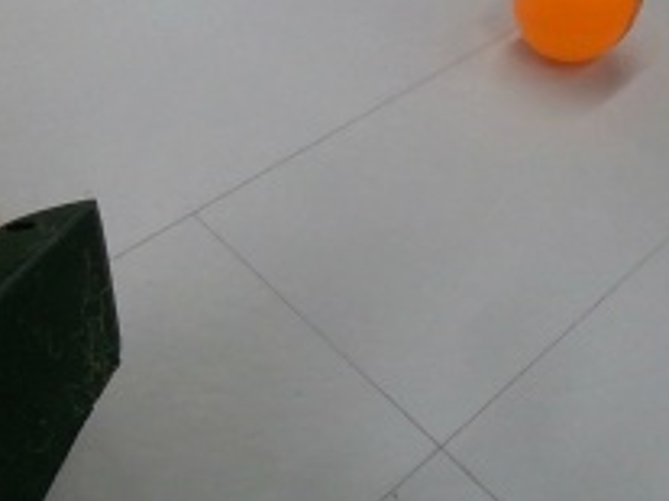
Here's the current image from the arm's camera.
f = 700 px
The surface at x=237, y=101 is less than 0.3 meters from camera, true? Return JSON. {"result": true}
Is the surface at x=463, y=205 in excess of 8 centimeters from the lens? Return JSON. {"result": true}
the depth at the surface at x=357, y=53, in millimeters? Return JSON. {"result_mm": 240}
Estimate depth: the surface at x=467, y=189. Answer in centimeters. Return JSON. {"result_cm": 19.6}
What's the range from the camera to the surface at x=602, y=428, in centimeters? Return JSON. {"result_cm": 14.7}
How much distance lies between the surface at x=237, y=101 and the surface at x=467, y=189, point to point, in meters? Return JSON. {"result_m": 0.077}
